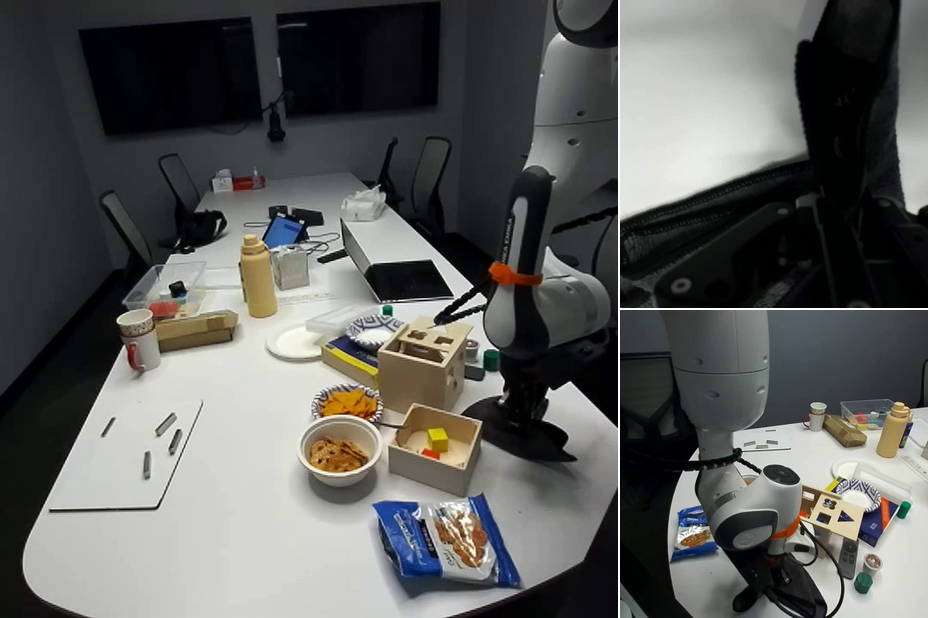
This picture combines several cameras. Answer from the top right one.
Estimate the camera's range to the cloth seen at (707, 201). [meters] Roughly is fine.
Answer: 0.20
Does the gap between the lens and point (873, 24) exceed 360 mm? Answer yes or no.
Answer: no
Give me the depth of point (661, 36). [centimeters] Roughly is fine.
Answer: 18
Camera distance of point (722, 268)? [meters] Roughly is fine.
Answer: 0.09
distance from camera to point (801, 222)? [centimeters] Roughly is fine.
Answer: 12
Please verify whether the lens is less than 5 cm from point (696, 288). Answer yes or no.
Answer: no
